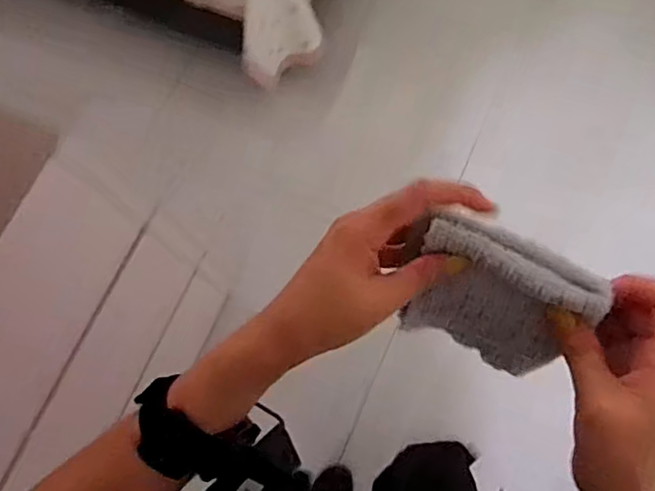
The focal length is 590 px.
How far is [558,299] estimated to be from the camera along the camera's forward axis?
0.320 m

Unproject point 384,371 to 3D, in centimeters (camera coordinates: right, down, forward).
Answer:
(12.8, 28.2, 132.9)

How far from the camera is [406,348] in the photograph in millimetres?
1311

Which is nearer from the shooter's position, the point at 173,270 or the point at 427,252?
the point at 427,252

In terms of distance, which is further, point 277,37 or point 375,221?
point 277,37

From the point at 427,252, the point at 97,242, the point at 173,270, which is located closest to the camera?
the point at 427,252

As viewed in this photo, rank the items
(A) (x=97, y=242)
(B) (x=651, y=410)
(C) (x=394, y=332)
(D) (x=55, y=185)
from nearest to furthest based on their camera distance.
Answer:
(B) (x=651, y=410) → (D) (x=55, y=185) → (A) (x=97, y=242) → (C) (x=394, y=332)

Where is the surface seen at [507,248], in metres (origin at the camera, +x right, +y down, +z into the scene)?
(0.100, 0.002, 0.328)

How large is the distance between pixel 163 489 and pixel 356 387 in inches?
39.23

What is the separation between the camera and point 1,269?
0.727 metres

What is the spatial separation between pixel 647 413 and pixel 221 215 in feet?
5.546

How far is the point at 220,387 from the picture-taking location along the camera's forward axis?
13.48 inches

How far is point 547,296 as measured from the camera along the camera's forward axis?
0.321 meters

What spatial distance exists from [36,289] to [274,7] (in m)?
0.808

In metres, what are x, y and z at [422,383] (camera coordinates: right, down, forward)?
(0.204, 0.296, 1.267)

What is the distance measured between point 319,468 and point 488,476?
0.404 meters

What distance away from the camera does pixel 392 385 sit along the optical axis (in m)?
1.309

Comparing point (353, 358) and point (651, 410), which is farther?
point (353, 358)

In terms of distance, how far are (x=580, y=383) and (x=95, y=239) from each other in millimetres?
703

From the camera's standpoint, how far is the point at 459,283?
13.88 inches

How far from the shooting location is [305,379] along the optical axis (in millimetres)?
1387

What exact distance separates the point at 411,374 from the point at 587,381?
3.283ft

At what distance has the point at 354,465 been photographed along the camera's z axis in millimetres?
1294
